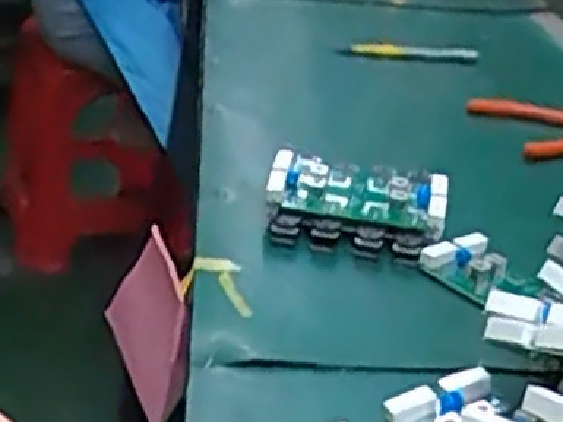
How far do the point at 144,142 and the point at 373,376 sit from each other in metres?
1.759

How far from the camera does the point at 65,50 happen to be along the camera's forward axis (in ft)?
6.919

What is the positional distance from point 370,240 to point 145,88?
1.299 m

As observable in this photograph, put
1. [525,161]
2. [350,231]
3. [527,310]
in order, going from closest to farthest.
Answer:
[527,310], [350,231], [525,161]

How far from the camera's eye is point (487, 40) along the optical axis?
128.7 cm

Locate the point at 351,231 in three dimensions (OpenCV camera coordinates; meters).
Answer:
(0.043, 0.012, 0.627)

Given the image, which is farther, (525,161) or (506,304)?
(525,161)

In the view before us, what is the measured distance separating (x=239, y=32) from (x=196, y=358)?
28.82 inches

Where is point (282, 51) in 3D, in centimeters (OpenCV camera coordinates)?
(0.2, -17.0, 110.4)

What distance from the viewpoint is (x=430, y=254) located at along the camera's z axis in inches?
23.83

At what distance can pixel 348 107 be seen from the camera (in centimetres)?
102.4

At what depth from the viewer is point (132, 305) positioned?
619 mm

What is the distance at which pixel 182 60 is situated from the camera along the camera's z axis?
1.868 m

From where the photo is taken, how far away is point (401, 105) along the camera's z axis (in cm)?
100.6

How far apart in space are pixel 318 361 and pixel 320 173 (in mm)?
173

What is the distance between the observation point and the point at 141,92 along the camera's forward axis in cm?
187.2

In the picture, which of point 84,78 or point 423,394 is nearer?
point 423,394

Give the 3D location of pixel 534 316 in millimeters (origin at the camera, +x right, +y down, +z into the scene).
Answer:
(104, 43, 420)

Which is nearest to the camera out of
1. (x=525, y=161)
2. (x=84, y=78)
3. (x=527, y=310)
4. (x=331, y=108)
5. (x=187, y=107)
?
(x=527, y=310)

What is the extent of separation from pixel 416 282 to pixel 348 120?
0.437m

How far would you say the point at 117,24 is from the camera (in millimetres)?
1889

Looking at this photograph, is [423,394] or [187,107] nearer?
[423,394]
